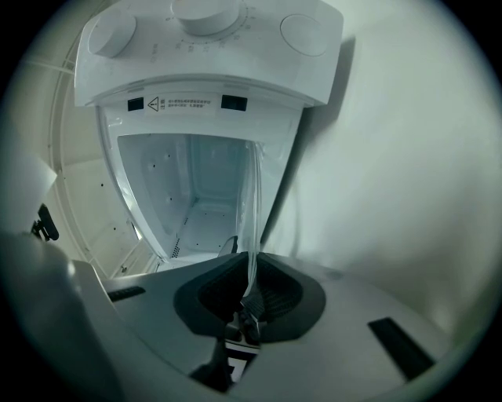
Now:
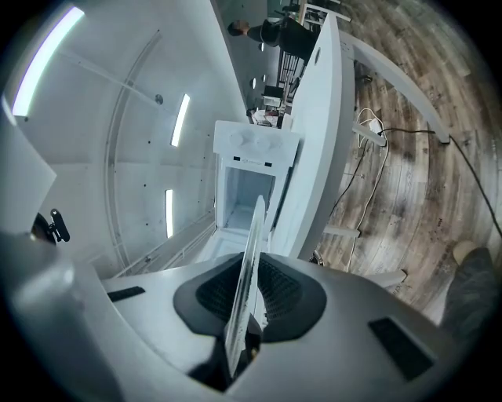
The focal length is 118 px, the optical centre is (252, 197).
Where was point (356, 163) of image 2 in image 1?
hidden
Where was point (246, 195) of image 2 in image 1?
[208, 184]
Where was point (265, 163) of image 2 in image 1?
[224, 100]
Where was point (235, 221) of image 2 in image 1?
[192, 238]
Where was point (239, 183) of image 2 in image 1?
[191, 165]
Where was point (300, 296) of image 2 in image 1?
on the gripper
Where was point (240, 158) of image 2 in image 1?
[144, 102]
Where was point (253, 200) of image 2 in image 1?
[220, 192]
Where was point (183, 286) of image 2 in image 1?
on the gripper
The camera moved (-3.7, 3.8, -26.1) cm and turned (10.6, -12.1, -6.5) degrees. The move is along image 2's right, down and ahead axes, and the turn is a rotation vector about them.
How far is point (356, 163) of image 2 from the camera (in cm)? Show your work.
Match in image 1: hidden, so can't triangulate
Estimated depth ≈ 84.5 cm
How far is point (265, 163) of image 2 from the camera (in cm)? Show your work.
Match in image 1: (224, 100)
Lens distortion: too large to triangulate
Estimated depth ≈ 36.2 cm
